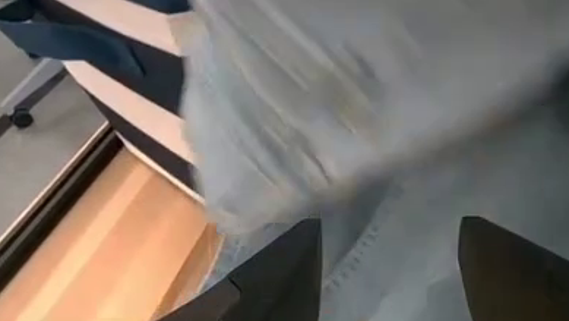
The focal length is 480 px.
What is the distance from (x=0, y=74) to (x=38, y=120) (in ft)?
1.365

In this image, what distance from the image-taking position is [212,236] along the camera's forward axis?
485 millimetres

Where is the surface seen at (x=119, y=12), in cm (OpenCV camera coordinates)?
(-8.9, -8.0, 26.8)

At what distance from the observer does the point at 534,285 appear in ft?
0.222

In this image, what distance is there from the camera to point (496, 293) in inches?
3.15

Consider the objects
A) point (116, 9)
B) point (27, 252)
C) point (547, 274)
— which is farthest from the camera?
point (27, 252)

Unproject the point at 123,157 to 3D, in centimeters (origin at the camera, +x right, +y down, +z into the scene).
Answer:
(-18.2, -0.3, 56.4)

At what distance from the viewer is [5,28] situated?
0.324 metres

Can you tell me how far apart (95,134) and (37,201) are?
0.099 metres

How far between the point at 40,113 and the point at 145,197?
1.752 metres

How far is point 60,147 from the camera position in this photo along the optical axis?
1904 mm

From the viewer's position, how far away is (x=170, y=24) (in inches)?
9.67

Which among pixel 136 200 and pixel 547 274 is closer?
pixel 547 274

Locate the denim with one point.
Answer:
(480,69)

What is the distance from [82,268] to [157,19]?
12.52 inches

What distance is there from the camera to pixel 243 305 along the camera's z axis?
6.7 centimetres

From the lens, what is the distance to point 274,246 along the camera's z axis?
0.294 ft

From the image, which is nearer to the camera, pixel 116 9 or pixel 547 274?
pixel 547 274
